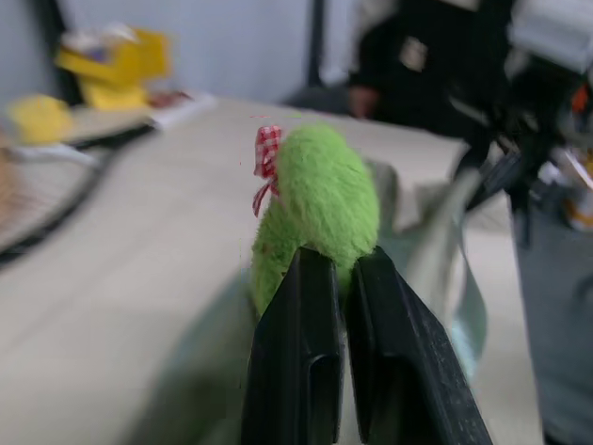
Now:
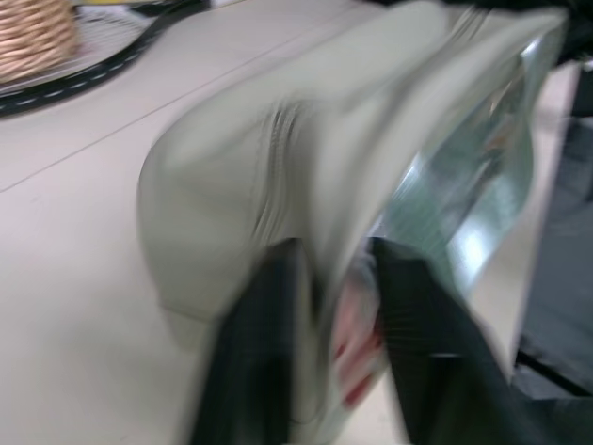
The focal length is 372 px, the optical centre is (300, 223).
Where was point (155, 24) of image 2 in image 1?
[107, 160]
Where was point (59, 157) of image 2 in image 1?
[9, 332]
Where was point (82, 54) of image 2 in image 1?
[29, 202]
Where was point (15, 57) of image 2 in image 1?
out of view
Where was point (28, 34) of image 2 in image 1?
out of view
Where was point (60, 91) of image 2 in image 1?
[7, 251]
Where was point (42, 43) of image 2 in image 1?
out of view
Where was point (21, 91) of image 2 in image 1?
out of view
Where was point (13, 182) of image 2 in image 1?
out of view
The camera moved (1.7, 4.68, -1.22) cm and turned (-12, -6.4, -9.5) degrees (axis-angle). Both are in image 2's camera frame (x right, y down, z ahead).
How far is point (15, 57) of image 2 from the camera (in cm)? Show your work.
Match in image 1: out of view, so can't triangulate
Depth ≈ 36.9 cm
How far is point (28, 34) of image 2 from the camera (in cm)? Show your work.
Match in image 1: out of view, so can't triangulate
Depth ≈ 37.0 cm
